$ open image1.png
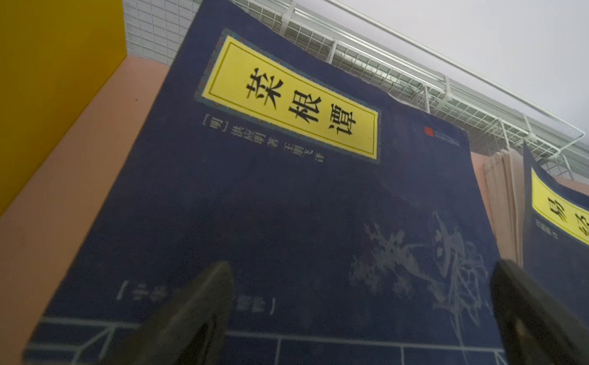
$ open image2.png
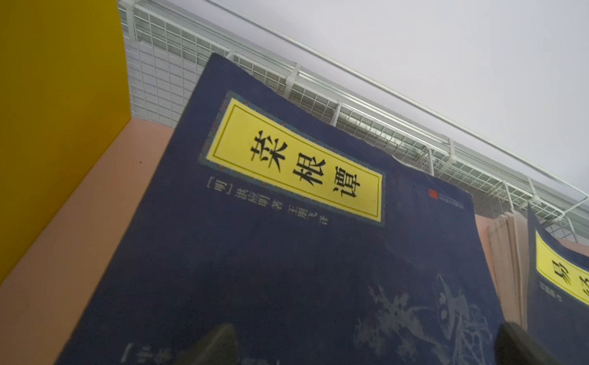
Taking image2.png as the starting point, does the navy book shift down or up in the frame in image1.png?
up
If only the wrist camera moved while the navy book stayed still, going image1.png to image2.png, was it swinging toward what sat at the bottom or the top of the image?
the top
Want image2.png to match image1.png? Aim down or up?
down
